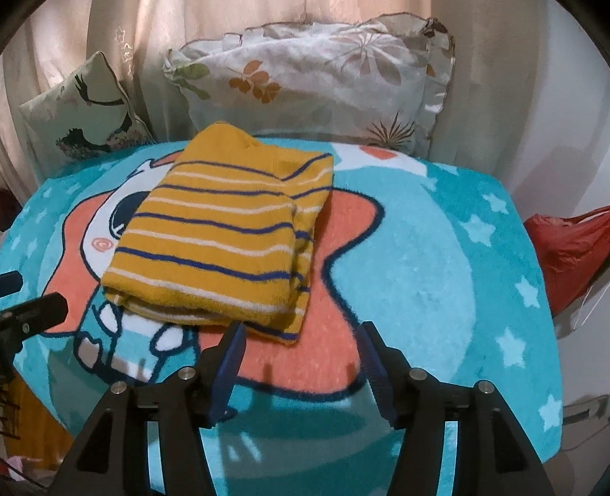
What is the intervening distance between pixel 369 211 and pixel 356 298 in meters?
0.115

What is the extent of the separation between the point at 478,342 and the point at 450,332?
1.45 inches

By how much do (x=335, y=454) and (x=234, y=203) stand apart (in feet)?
0.734

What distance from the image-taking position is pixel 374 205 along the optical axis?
0.937ft

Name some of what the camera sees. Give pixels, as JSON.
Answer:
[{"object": "red bag", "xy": [575, 250]}]

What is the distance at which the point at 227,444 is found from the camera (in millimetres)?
132

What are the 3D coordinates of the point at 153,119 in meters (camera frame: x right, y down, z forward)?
(-0.343, -0.298, 0.424)

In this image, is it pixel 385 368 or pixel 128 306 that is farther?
pixel 128 306

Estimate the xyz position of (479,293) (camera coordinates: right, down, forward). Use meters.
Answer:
(0.189, 0.047, 0.213)

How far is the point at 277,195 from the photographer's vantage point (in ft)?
0.683

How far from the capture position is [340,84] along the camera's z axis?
298 millimetres

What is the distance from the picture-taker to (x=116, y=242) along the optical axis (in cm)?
25.1

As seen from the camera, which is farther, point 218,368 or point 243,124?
point 243,124

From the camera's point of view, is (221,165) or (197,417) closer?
(197,417)

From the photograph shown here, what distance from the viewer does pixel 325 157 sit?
281 millimetres

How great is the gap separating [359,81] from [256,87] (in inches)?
6.07

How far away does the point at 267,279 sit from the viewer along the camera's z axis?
157 mm

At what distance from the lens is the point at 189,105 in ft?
1.195
